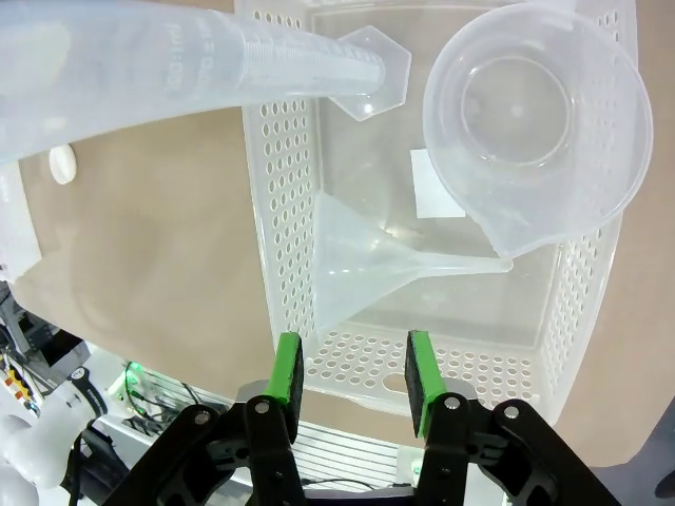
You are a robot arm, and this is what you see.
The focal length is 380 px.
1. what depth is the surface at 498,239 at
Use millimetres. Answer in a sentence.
The camera sees the surface at 498,239 at a depth of 151 millimetres.
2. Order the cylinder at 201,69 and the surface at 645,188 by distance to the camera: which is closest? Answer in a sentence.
Out of the cylinder at 201,69 and the surface at 645,188, closest to the camera is the cylinder at 201,69.
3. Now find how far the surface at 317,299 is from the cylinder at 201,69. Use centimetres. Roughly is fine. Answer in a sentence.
The distance from the cylinder at 201,69 to the surface at 317,299 is 25 centimetres.
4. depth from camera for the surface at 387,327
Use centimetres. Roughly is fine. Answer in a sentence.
Measured from the camera, the surface at 387,327 is 33 centimetres away.
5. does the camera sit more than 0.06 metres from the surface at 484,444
Yes
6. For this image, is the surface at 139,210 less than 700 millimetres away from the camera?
Yes
